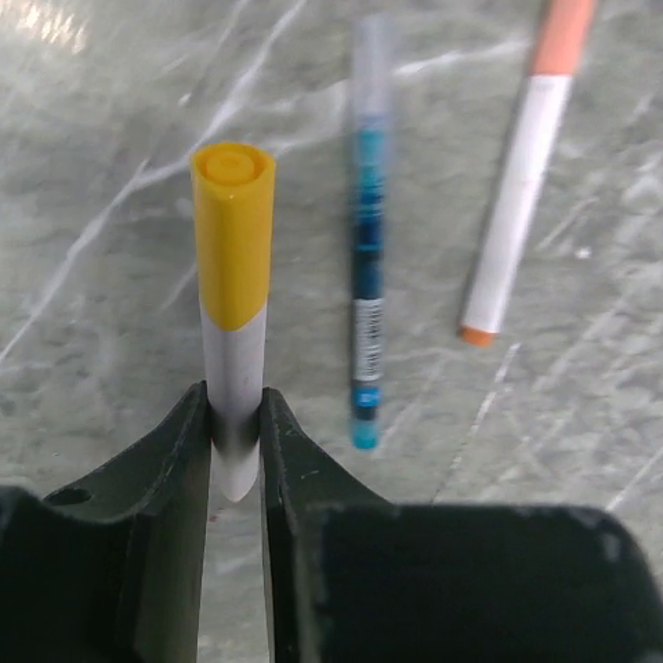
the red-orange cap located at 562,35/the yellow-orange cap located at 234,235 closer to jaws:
the yellow-orange cap
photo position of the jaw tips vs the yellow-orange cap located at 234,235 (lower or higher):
lower
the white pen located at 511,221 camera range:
18 cm
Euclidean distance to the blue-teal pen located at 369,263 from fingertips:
6 cm
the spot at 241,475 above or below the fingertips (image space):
below
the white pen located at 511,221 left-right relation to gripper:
right
